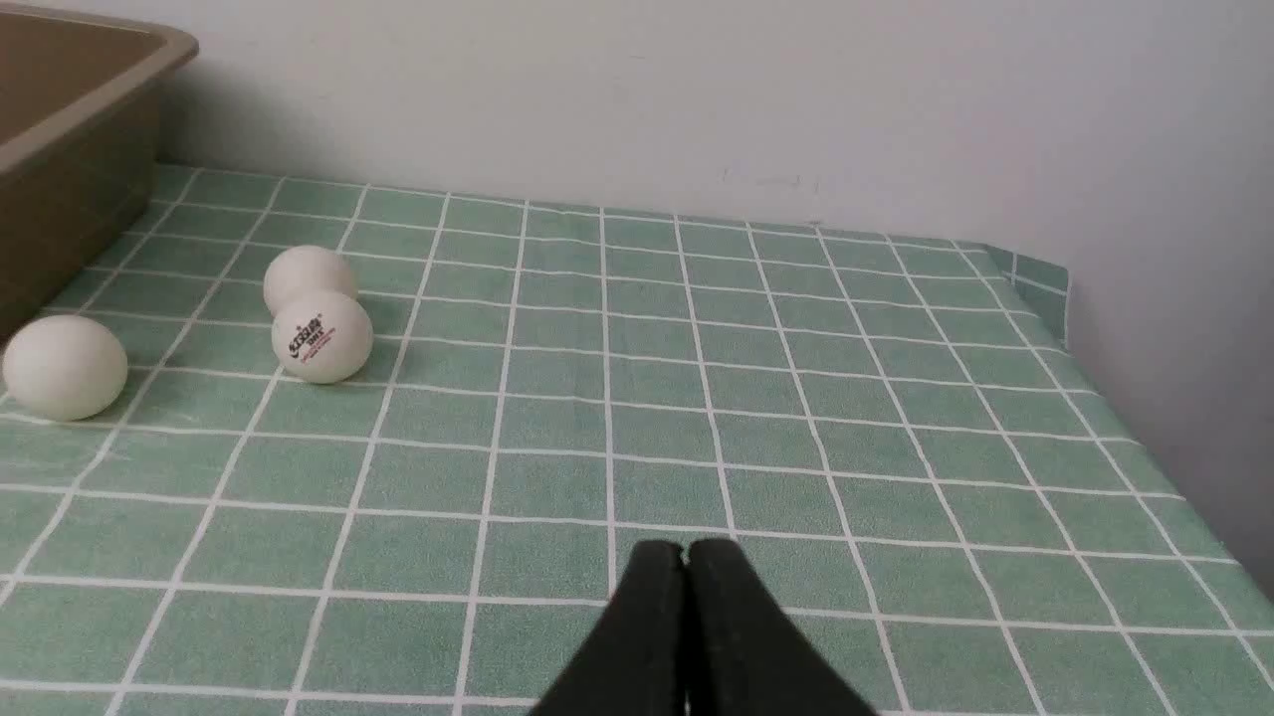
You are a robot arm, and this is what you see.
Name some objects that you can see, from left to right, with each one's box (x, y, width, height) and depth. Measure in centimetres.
brown box: [0, 2, 197, 339]; 41.2 cm
white ball: [3, 315, 124, 106]; 32.9 cm
white ball: [264, 246, 93, 69]; 40.6 cm
white ball: [272, 290, 101, 93]; 36.8 cm

